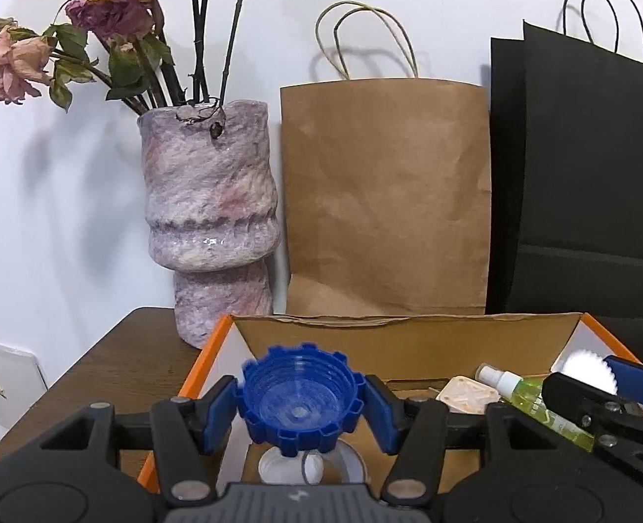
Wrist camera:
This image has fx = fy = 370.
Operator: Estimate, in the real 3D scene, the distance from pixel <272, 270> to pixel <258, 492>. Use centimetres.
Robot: 35.1 cm
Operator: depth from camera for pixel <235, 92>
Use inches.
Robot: 14.8 in
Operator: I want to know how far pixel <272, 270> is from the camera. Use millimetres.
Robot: 402 mm
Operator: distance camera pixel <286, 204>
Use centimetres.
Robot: 37.5 cm
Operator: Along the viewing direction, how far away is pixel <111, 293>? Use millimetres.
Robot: 491 mm
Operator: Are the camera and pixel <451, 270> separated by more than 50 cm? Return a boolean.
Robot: false
